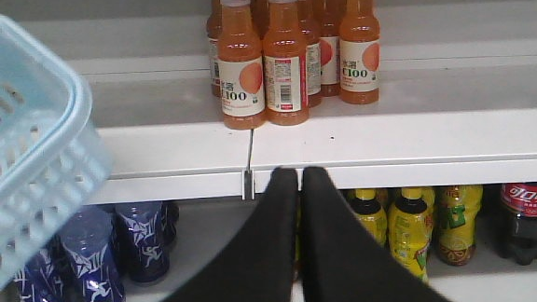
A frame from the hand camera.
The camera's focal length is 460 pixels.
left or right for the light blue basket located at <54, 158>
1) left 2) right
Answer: 1
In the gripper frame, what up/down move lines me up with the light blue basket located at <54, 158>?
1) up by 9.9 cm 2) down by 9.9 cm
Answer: 2
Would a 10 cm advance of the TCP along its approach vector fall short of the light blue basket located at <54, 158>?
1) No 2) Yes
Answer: 2
